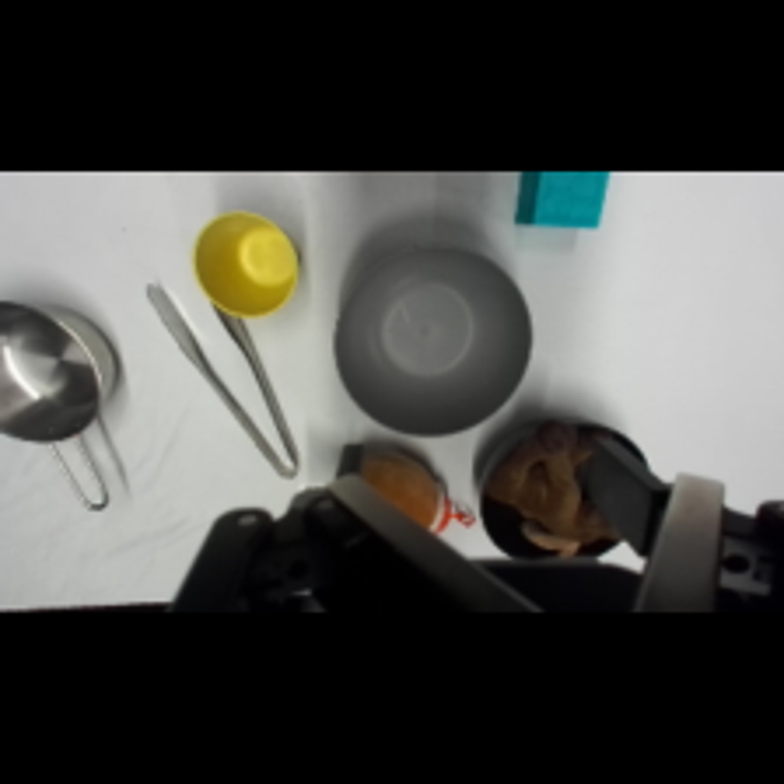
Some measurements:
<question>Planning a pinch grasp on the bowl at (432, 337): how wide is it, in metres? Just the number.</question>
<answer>0.173</answer>
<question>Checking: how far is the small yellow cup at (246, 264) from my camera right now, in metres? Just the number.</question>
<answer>0.394</answer>
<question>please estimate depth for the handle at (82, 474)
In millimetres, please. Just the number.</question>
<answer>469</answer>
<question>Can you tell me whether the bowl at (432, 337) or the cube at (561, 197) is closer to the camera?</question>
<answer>cube</answer>
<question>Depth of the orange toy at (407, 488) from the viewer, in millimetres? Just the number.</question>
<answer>418</answer>
